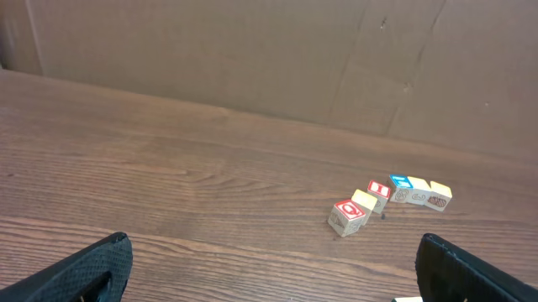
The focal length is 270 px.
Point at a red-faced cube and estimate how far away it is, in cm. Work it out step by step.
Location: (346, 216)
Opposite edges: (333, 206), (357, 229)
Size in the image = √((357 − 333)² + (229 − 206)²) = 33 px
Physical size ≈ 4.0 cm
Depth = focal length × physical size / size in the image = 270 × 4.0 / 33 = 32.7 cm
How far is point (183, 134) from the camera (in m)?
0.48
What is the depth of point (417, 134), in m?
0.64
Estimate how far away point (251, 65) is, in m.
0.56
